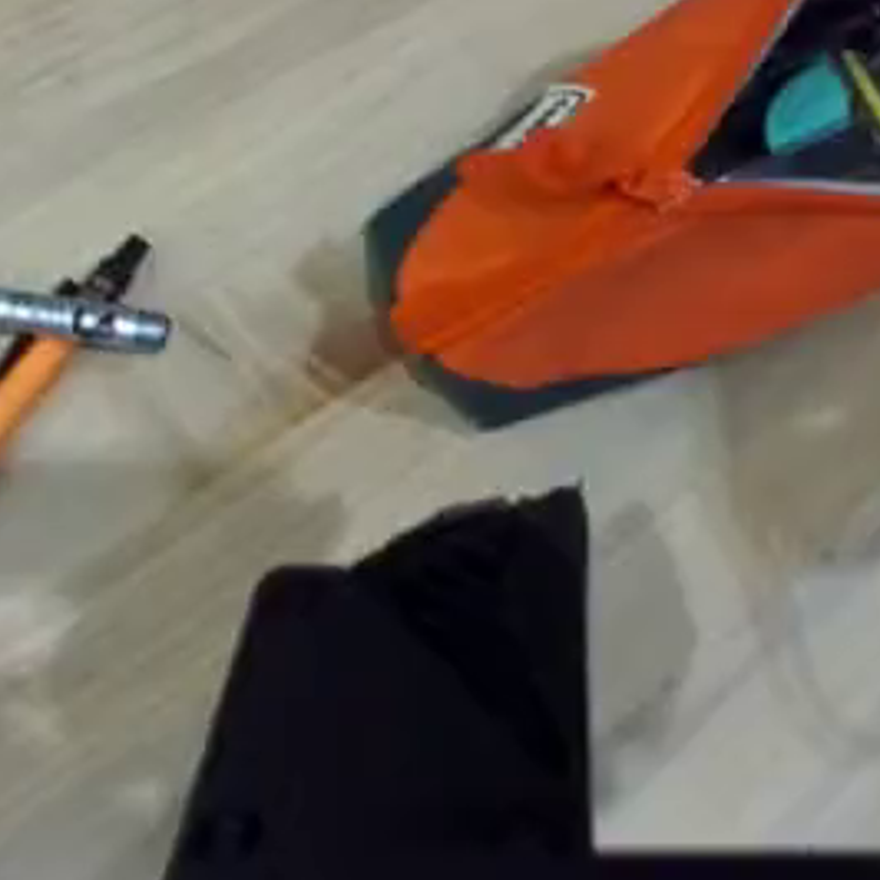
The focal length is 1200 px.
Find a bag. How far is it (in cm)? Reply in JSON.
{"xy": [709, 193], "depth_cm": 31.1}
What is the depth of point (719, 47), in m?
0.32
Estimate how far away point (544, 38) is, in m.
0.41
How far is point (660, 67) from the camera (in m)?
0.33
